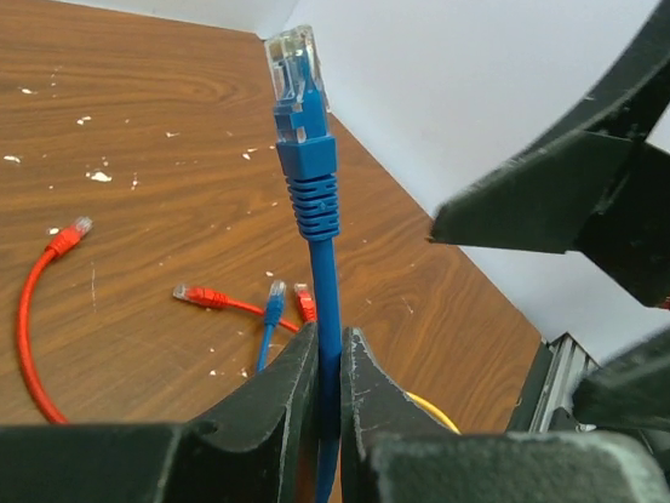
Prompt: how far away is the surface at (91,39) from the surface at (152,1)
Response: 14.6 centimetres

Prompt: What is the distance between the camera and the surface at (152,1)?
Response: 65.6 centimetres

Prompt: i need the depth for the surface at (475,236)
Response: 17.5 centimetres

